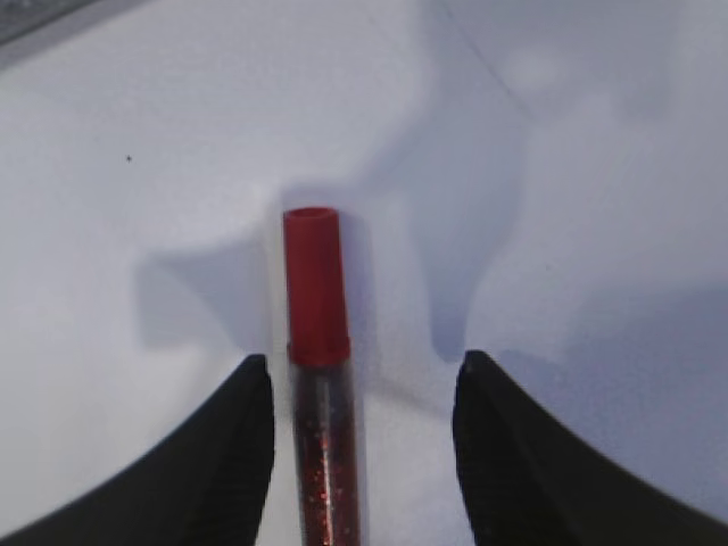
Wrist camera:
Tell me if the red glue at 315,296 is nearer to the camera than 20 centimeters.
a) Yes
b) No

a

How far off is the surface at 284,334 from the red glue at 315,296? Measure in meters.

0.018 meters.

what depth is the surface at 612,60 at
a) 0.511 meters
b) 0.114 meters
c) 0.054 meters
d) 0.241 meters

b

